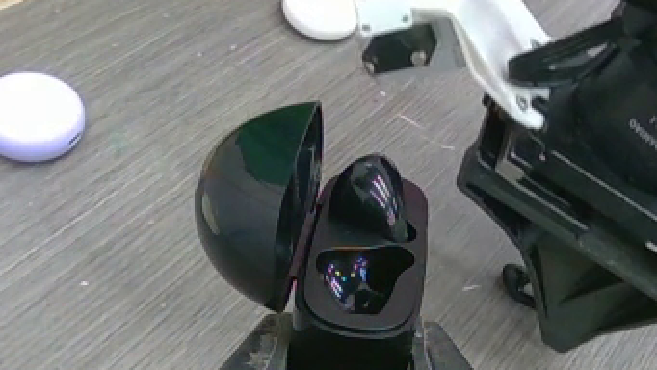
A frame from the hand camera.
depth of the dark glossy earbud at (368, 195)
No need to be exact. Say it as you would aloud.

thirteen centimetres

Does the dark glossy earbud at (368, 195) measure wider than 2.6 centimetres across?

no

